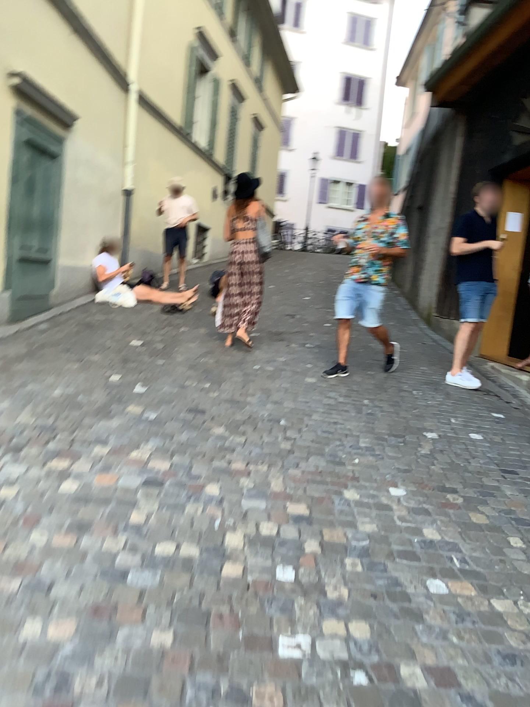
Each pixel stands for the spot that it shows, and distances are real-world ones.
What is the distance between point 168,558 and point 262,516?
53 cm

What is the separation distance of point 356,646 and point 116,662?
2.50 feet

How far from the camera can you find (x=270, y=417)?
4.05m

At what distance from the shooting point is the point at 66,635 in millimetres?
1815

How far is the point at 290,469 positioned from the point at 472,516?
0.95 meters

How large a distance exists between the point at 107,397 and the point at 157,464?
1063 millimetres

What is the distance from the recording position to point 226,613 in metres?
1.99

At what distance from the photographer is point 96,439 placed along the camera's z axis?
3.33 meters

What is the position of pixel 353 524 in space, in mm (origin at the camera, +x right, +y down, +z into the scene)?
(410, 822, 2697)

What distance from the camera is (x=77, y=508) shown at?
100 inches

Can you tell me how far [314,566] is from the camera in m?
2.32

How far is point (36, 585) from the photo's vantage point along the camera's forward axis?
2012 mm

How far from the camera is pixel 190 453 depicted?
3.29 meters

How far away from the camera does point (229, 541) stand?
242 centimetres

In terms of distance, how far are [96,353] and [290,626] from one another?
3.29 meters

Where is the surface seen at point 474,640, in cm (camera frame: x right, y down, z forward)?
(72, 101, 201)

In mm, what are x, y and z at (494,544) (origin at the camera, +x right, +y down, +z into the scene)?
(1044, 900, 2664)

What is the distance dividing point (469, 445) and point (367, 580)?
1.95 meters
